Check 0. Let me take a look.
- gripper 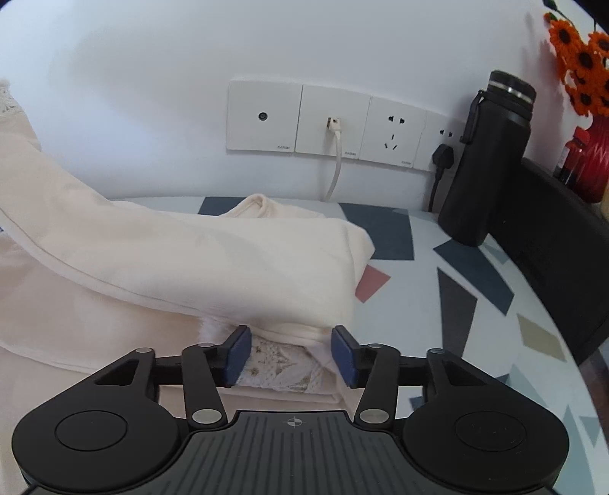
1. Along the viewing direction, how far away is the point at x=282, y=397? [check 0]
That's 166 mm.
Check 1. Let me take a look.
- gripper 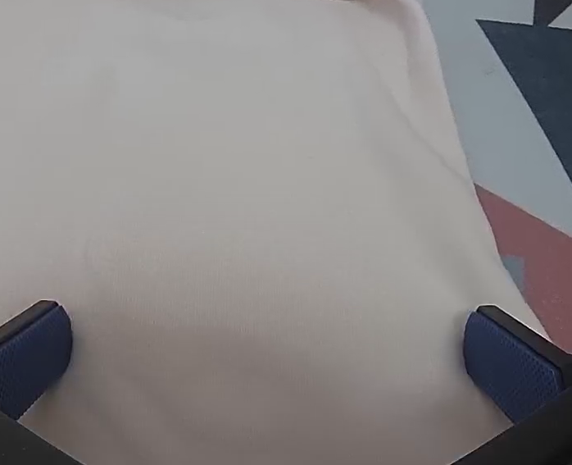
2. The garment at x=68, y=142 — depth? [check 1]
197 mm from the camera.
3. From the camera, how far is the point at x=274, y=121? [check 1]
208 mm or so.
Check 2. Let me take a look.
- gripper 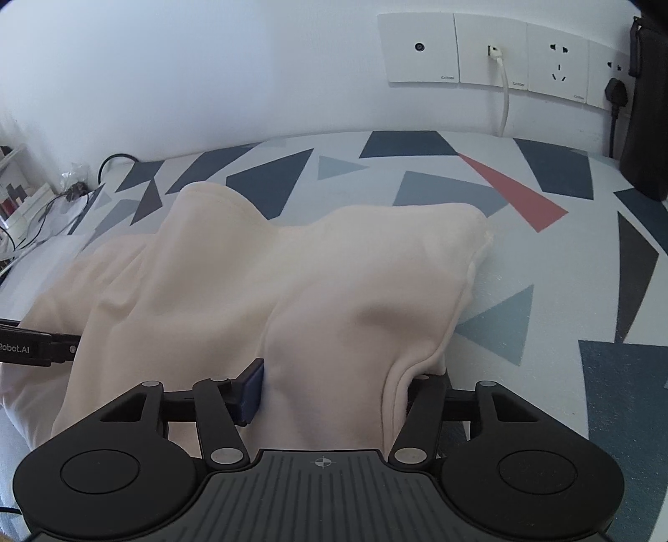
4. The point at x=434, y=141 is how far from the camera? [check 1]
The camera is 205 mm from the point at x=434, y=141.
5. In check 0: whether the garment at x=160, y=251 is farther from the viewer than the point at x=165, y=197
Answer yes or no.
No.
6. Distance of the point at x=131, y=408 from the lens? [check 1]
139 mm from the camera.
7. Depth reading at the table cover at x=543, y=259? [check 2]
It's roughly 177 mm from the lens.
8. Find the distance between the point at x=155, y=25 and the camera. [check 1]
Approximately 251 mm.
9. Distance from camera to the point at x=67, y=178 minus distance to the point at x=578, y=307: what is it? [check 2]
375 mm more distance.
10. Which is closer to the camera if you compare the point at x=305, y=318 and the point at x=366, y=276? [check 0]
It looks like the point at x=305, y=318 is nearer.
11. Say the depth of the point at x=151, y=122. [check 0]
I'd say 285 mm.
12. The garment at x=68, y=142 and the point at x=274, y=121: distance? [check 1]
roughly 71 mm
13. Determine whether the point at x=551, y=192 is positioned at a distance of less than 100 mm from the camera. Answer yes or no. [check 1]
No.
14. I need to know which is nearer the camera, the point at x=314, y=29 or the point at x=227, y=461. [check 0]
It looks like the point at x=227, y=461 is nearer.
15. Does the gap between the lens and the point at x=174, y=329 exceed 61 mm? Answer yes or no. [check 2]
Yes.
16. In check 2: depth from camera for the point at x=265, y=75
About 322 mm.
